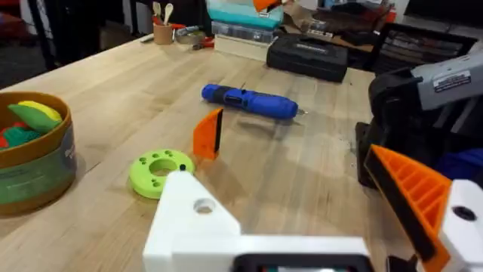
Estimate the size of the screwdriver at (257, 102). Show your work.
Real size ≈ 23.3 cm
Endpoints: (201, 91), (305, 112)
Apparent size = √((305 − 201)² + (112 − 91)²) = 106 px
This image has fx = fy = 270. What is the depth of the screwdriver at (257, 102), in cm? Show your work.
Distance = focal length × real size / apparent size = 270 × 23.3 / 106 = 59.3 cm
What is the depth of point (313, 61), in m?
0.77
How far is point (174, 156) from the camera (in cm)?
41.0
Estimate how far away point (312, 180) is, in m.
0.43
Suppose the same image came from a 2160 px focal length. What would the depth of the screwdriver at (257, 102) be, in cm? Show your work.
Distance = focal length × real size / apparent size = 2160 × 23.3 / 106 = 474.8 cm
